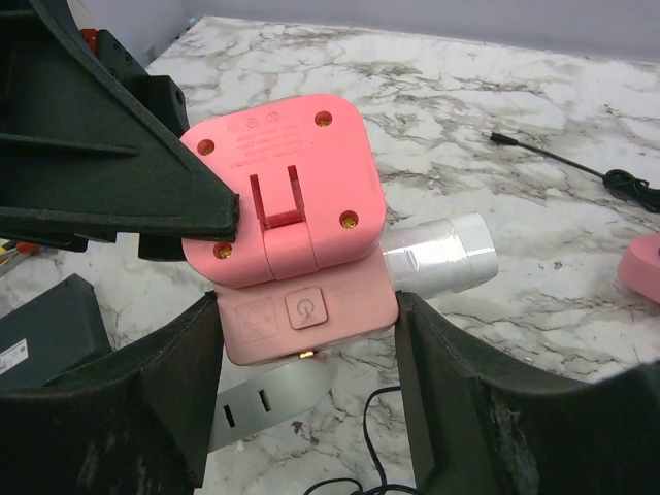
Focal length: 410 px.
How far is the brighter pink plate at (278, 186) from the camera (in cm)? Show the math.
Real span: about 5.8 cm
Opposite edges: (252, 108), (298, 276)
Apparent span = sqrt((298 - 252)^2 + (276 - 108)^2) = 174 px
Distance = focal length * real span / apparent span = 410 * 5.8 / 174 = 13.7 cm
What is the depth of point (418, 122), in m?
0.456
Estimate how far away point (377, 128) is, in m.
0.463
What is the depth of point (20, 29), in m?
0.117
